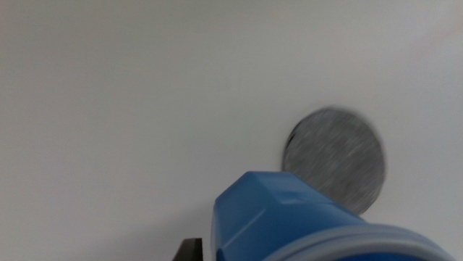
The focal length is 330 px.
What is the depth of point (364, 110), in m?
0.28
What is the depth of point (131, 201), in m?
0.24
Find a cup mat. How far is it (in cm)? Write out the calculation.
Pixel: (336, 154)
Endpoints: (295, 127), (383, 181)
Size in pixels = √((383 - 295)² + (181 - 127)²) = 103 px
Actual size ≈ 9.0 cm
Distance from the camera = focal length × actual size / size in pixels = 330 × 9.0 / 103 = 28.8 cm
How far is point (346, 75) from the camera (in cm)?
27.2
